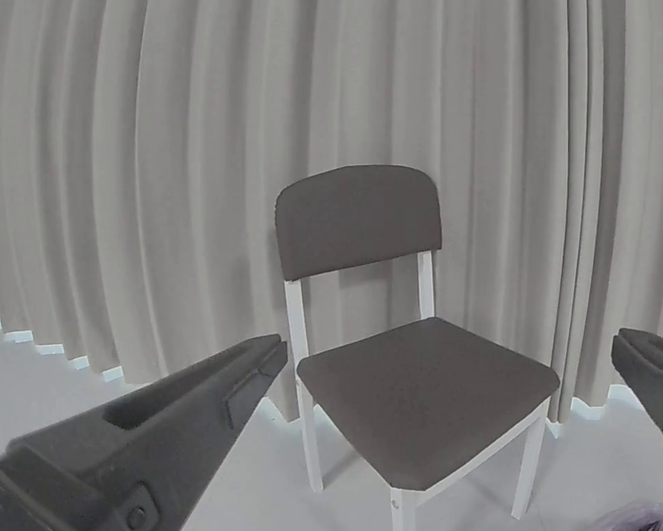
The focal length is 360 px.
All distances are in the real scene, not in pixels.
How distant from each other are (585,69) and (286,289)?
87.1cm

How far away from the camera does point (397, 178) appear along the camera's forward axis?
77.0 cm

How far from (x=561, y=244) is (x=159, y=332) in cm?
120.5

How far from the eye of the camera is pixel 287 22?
2.572 feet

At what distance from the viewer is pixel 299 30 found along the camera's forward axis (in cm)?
80.1

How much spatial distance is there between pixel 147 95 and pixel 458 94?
0.870 meters

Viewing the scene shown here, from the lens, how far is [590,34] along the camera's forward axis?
0.596 meters

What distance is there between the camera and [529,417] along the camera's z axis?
0.588m

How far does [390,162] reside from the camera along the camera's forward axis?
0.897m

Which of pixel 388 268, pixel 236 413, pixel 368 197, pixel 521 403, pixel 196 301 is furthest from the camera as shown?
pixel 196 301

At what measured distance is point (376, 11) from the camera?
2.439ft

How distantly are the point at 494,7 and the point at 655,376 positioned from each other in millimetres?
935

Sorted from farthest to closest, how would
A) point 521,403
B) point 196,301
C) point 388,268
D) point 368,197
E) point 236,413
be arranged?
point 196,301 → point 388,268 → point 368,197 → point 521,403 → point 236,413

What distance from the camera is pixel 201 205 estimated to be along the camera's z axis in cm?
99.9

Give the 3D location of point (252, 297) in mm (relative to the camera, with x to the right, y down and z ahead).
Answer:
(-223, 92, 1058)

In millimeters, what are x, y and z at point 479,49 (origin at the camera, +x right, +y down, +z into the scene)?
(355, -537, 728)

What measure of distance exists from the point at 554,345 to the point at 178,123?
124.5 cm

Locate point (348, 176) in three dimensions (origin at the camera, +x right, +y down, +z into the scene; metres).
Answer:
(0.031, -0.179, 0.717)

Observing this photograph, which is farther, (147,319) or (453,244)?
(147,319)

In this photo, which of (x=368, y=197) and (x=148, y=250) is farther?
(x=148, y=250)

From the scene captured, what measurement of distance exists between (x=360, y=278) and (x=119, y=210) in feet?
2.485

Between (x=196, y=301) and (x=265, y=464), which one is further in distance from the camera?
(x=196, y=301)

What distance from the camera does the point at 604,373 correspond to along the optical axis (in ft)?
2.963
